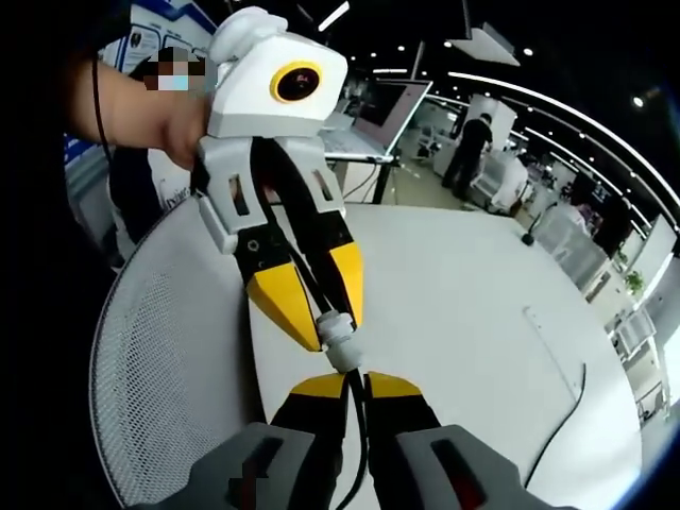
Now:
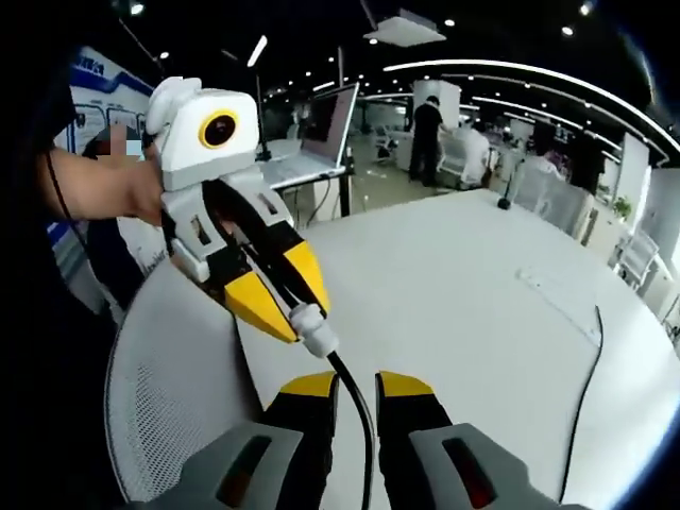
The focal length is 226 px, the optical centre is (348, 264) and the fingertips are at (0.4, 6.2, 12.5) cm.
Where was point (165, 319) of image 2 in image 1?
[175, 264]
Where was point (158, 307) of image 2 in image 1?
[171, 250]
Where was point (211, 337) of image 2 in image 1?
[218, 293]
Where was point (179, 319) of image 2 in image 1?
[189, 267]
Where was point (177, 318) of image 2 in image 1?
[188, 265]
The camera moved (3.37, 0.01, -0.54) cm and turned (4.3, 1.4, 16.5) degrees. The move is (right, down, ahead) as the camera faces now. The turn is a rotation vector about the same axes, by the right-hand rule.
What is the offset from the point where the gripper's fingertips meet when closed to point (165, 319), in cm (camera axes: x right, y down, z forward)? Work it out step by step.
In image 1: (175, 264)
Lens distortion: too large to triangulate
Depth ≈ 21.0 cm
Right of the camera ≈ -23.4 cm
Down from the camera ≈ 7.0 cm
Offset = (right, down, depth) − fingertips = (-23.4, 7.0, 21.0) − (0.4, 6.2, 12.5) = (-23.8, 0.8, 8.5) cm
Between the fingers? no
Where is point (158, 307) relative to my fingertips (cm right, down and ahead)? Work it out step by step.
In image 1: (171, 250)
Lens distortion: too large to triangulate
Depth ≈ 20.9 cm
Right of the camera ≈ -24.4 cm
Down from the camera ≈ 5.6 cm
Offset = (right, down, depth) − fingertips = (-24.4, 5.6, 20.9) − (0.4, 6.2, 12.5) = (-24.8, -0.6, 8.4) cm
Between the fingers? no
